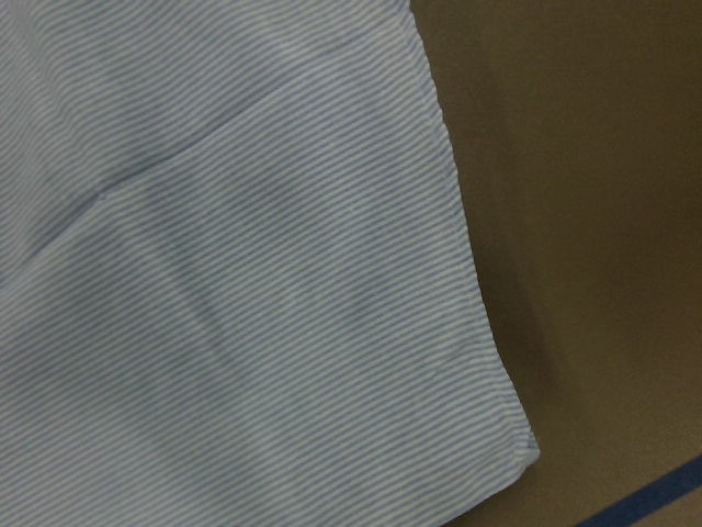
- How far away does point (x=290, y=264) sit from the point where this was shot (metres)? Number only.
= 0.183
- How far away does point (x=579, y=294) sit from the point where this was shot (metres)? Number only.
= 0.184
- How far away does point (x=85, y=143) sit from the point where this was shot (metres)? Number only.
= 0.183
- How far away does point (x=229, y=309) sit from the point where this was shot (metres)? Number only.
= 0.184
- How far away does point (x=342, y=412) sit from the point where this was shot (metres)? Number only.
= 0.180
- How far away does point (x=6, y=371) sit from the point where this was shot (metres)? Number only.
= 0.184
